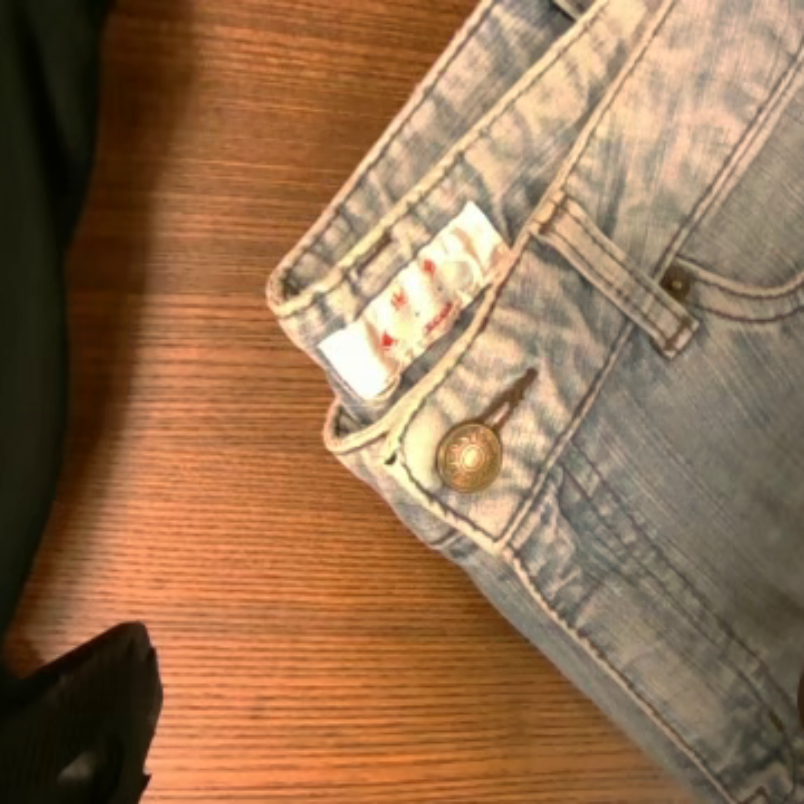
- How far forward along the gripper's axis does the brass button at [472, 450] sit relative to the gripper's fingertips?
- 8.8 centimeters
- lateral offset of the brass button at [472, 450] from the gripper fingers?
- Left 0.3 centimeters
